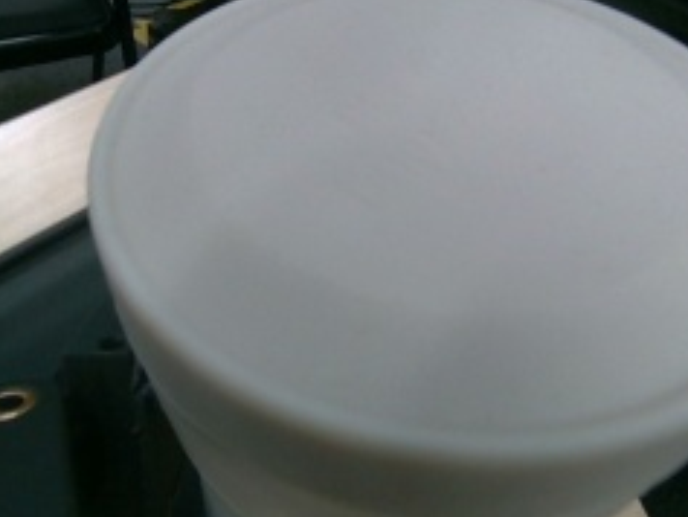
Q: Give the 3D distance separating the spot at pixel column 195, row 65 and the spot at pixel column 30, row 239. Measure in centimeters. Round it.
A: 26cm
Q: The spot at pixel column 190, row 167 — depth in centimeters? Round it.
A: 6cm
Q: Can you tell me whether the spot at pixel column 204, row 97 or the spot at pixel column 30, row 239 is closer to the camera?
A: The spot at pixel column 204, row 97
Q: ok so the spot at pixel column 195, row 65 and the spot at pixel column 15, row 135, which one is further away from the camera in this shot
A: The spot at pixel column 15, row 135
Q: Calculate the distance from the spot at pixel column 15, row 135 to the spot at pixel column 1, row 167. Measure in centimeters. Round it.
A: 3cm
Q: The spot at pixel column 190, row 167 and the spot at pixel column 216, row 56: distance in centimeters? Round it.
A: 2cm
